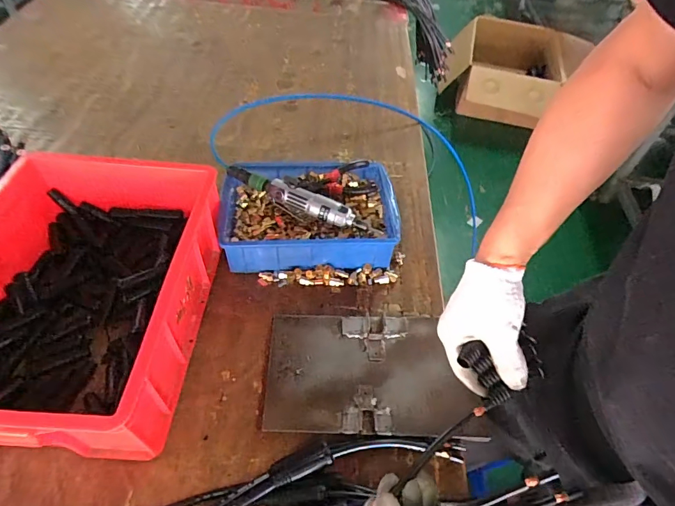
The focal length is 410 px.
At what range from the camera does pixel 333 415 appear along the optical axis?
546mm

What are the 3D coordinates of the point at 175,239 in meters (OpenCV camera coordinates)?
(-0.258, -0.021, 0.658)

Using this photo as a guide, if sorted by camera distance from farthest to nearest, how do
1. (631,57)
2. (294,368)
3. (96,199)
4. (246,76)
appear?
(246,76) → (96,199) → (294,368) → (631,57)

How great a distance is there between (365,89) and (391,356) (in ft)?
2.638

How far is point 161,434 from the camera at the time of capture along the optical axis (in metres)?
0.523

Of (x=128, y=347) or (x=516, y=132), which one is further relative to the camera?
(x=516, y=132)

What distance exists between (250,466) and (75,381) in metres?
0.257

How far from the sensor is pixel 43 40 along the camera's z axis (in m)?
1.179

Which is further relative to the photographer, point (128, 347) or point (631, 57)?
point (128, 347)

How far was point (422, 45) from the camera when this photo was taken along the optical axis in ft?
5.757

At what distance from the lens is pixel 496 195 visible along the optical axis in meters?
1.947

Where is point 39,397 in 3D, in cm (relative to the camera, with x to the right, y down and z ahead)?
(-37.3, 18.0, 51.8)

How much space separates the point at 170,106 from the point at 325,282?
629 millimetres

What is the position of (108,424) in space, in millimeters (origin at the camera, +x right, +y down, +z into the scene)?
(-223, 167, 403)

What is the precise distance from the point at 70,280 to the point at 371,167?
0.533 m

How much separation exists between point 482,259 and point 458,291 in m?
0.043

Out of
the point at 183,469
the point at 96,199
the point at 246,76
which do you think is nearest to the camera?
the point at 183,469

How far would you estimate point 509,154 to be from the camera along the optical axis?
2.224 meters

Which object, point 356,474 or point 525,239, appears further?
point 356,474

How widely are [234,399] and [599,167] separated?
0.516 meters

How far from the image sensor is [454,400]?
1.872ft

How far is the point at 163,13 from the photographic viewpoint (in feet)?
4.403

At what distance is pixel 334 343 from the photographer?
2.018ft
